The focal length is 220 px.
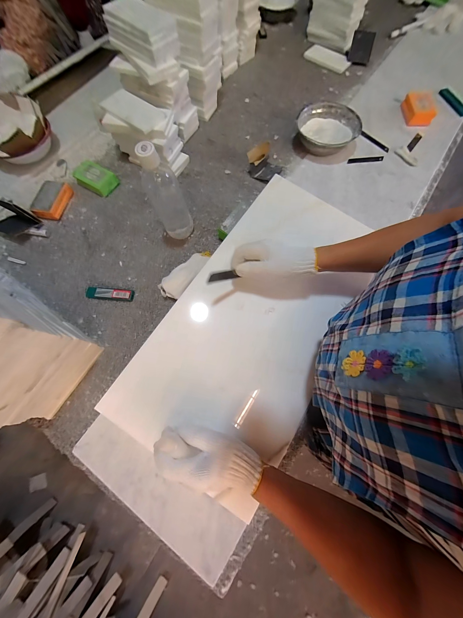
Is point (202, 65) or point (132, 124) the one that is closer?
point (132, 124)

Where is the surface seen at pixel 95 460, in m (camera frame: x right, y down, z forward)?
(-0.232, 0.258, 0.367)

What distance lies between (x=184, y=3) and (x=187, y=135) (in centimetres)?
23.7

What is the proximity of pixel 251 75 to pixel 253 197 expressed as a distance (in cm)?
52.8

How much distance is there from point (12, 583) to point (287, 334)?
1203 millimetres

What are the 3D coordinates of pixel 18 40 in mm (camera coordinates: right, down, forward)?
(-679, -855, 686)

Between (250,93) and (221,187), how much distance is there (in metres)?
0.40

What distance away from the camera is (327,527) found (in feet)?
0.83

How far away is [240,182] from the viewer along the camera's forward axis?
57.3cm

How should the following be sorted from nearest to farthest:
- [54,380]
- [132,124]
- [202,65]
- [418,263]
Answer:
[418,263] < [54,380] < [132,124] < [202,65]

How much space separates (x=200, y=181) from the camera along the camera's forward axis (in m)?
0.58

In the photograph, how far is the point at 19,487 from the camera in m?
1.08

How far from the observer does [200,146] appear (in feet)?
2.05

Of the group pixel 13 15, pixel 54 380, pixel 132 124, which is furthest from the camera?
pixel 13 15

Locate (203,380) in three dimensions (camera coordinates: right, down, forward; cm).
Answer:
(-4.9, 12.6, 37.9)

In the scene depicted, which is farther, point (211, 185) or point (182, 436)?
point (211, 185)

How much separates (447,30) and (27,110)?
1.53 meters

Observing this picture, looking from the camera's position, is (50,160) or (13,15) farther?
(13,15)

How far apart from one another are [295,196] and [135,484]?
647 mm

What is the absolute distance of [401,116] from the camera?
25.31 inches

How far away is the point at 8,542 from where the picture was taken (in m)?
0.78

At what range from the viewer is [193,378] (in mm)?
380

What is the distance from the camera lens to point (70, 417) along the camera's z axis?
0.40 meters
